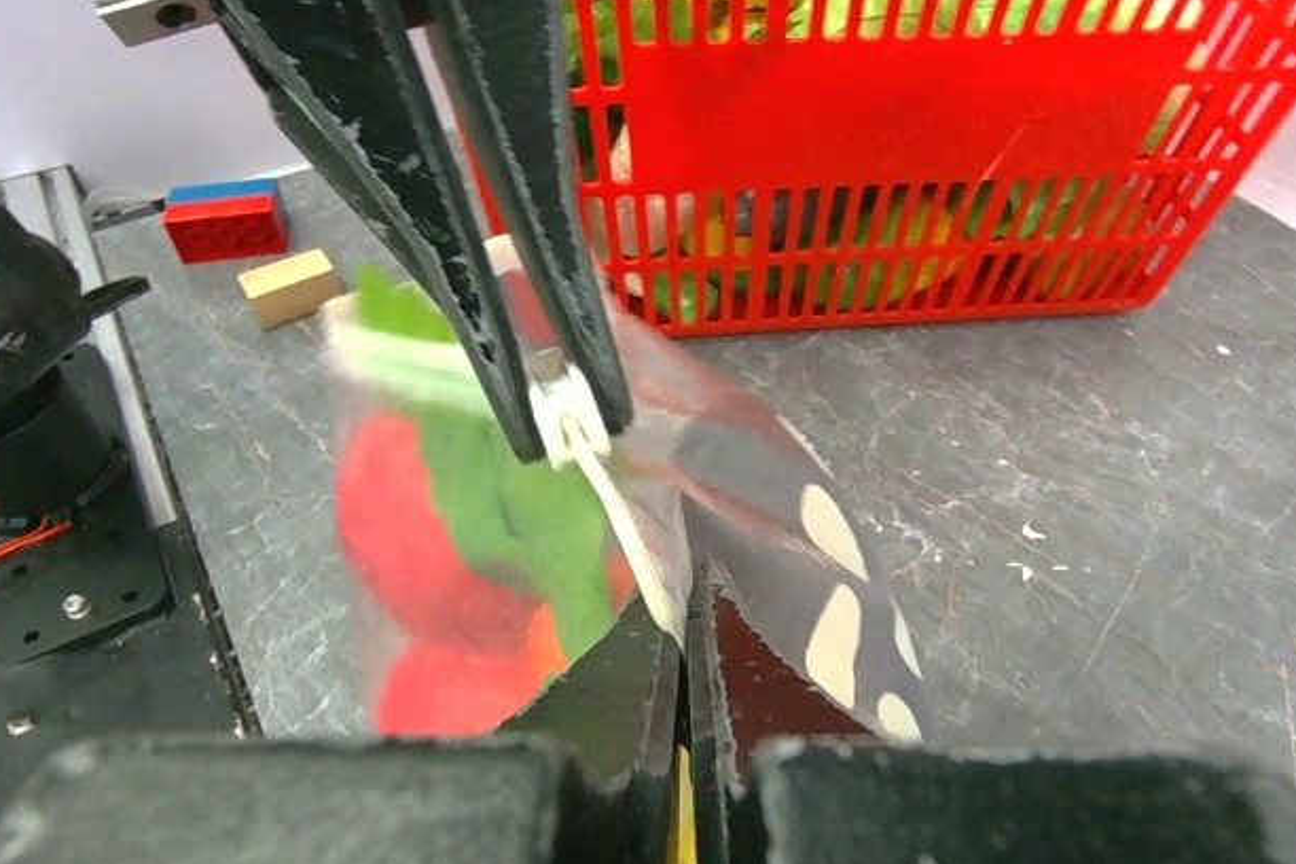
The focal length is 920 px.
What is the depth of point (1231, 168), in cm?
46.5
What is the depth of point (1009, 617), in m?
0.420
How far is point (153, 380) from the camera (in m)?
0.505
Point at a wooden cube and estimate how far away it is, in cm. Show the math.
Position in the image: (286, 286)
Endpoints: (249, 303), (335, 272)
Size in pixels = √((335 - 249)² + (303 - 272)²) = 91 px
Physical size ≈ 5.0 cm
Distance = focal length × physical size / size in pixels = 920 × 5.0 / 91 = 50.5 cm
